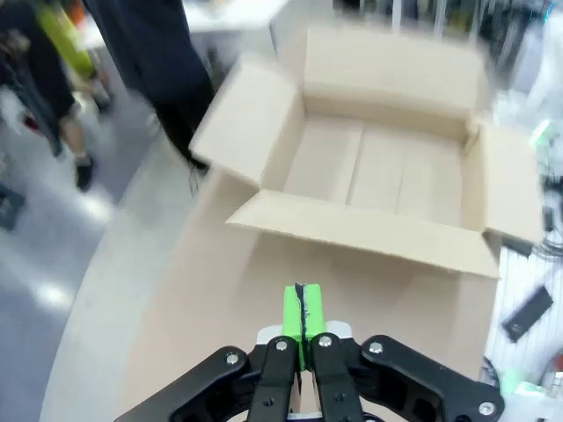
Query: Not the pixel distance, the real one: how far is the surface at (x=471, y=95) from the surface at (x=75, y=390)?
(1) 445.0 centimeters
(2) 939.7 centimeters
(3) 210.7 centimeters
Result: (3)
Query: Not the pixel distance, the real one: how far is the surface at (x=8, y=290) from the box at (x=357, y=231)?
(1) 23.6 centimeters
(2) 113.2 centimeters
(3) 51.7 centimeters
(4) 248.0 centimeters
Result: (4)
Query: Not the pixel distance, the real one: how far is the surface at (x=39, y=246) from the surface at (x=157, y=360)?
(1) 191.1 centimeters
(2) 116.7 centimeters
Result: (1)
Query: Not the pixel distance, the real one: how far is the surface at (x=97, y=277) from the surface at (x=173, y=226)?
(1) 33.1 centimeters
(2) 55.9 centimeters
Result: (2)
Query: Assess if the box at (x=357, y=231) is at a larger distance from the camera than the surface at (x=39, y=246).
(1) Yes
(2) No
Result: (2)
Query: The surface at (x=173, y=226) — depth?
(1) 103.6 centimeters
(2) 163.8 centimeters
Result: (2)
